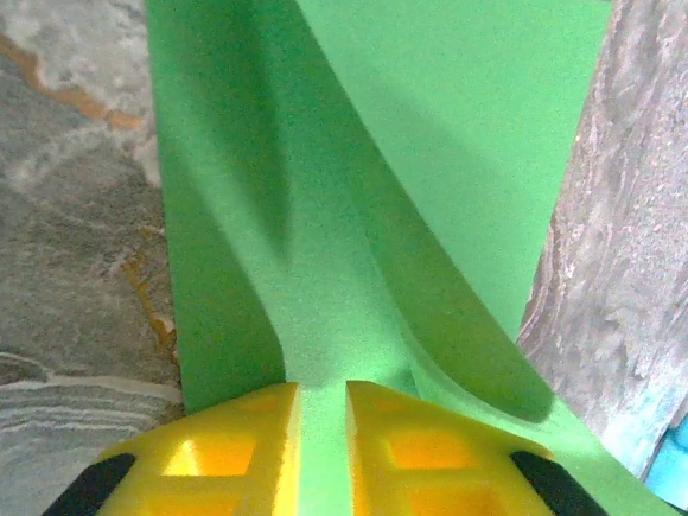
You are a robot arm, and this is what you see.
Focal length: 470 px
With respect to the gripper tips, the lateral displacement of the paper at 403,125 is 1.4 centimeters to the right.
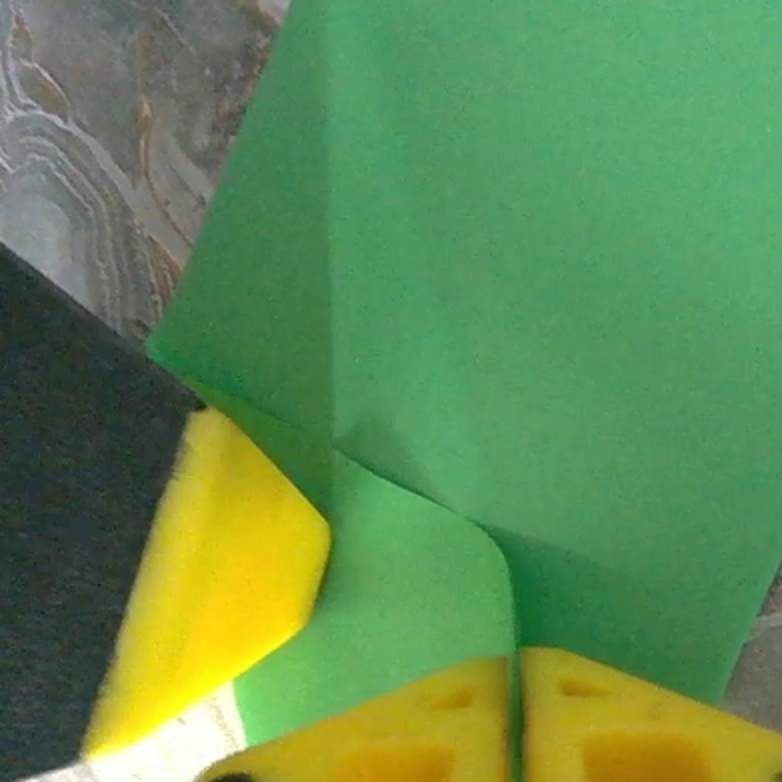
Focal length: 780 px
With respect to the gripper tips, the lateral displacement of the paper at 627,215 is 1.4 centimeters to the right.
